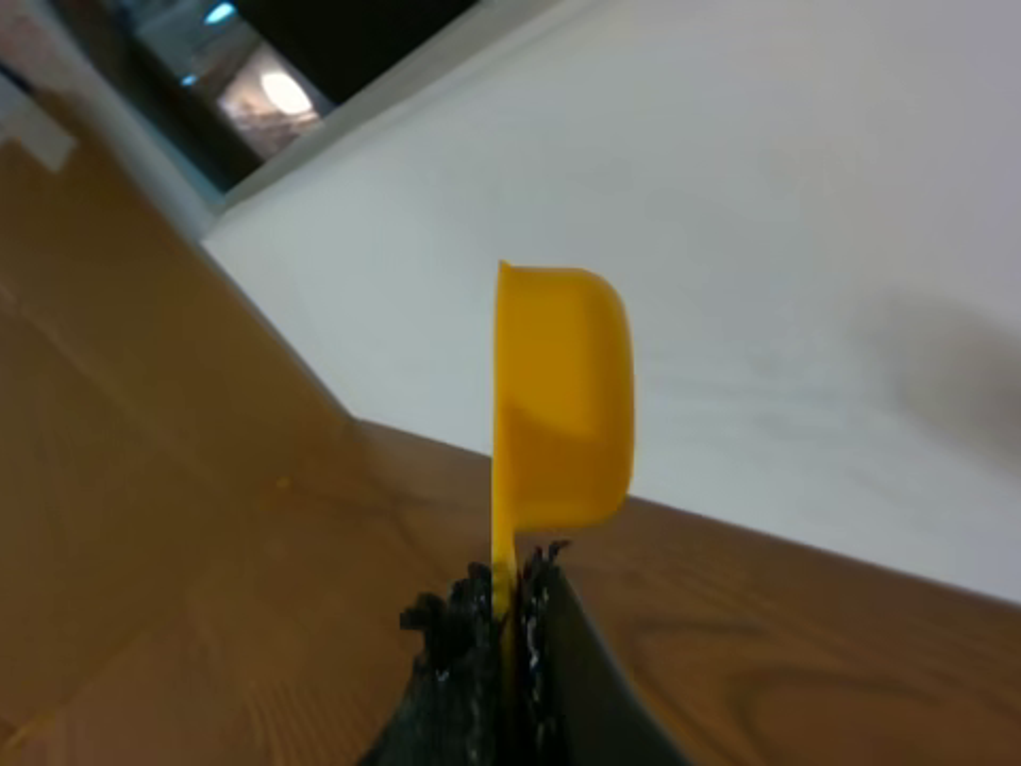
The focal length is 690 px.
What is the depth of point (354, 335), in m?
0.797
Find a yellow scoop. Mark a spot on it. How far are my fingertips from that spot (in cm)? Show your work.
Where the fingertips would meet: pixel (490, 633), depth ≈ 9.5 cm
Yellow scoop: pixel (547, 475), depth ≈ 9.7 cm
Ahead = object depth - fingertip depth = 9.7 - 9.5 = 0.2 cm
Right of the fingertips ≈ 0.8 cm
Down from the fingertips ≈ -2.1 cm
Straight-line distance = √(ahead² + right² + down²) = √(0.2² + 0.8² + (-2.1)²) = 2.3 cm
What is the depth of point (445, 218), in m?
0.464
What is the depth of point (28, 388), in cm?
88.1
